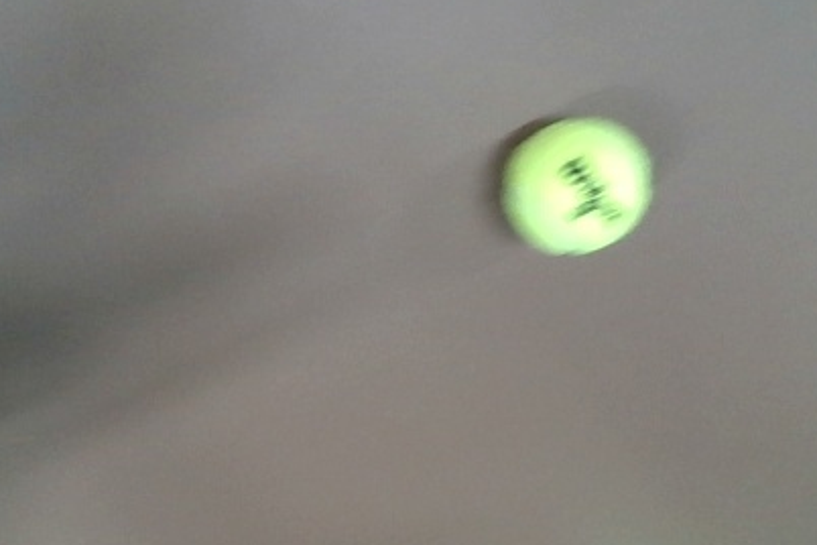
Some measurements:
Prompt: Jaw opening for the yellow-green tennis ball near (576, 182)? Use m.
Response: 0.073 metres

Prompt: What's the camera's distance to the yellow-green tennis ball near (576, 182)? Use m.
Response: 0.378 metres

